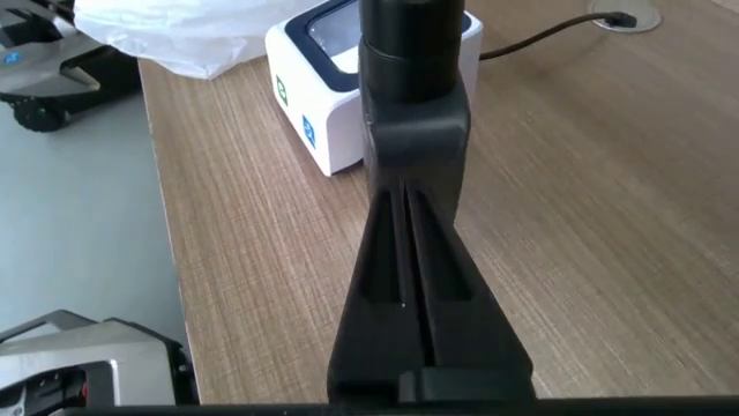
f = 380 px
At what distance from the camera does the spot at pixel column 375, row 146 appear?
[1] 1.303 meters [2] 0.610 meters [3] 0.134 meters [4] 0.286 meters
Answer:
3
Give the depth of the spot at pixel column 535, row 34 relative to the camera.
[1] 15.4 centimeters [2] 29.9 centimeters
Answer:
2
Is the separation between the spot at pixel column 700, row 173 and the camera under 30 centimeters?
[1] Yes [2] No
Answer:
1
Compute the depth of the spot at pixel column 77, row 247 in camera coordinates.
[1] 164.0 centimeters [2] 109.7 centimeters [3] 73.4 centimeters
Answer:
2
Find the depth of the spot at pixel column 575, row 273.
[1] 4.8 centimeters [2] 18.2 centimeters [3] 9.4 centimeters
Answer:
2
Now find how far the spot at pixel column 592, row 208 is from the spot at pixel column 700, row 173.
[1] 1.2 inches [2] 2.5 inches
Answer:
2
